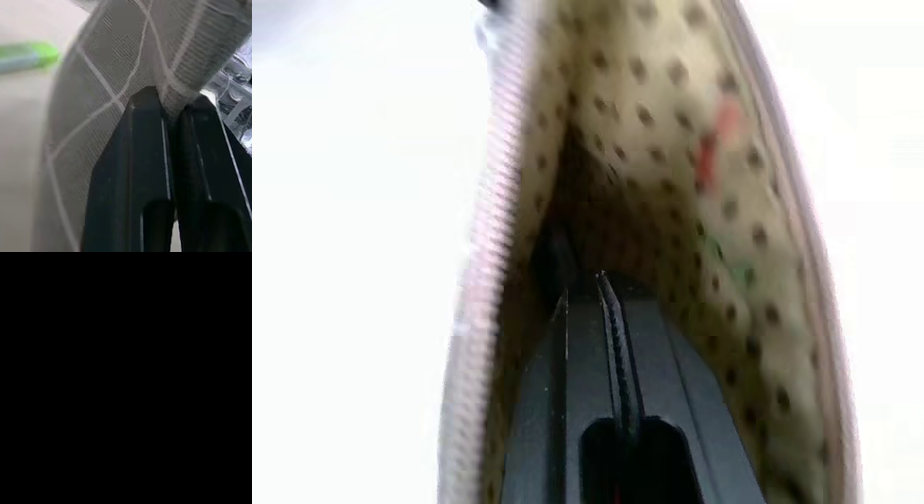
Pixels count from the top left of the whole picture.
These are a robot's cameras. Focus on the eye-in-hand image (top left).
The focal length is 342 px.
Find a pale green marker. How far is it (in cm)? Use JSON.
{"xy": [4, 56], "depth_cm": 27.5}
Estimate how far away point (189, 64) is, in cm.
7.6
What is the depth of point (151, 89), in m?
0.085
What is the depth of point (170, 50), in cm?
8.2
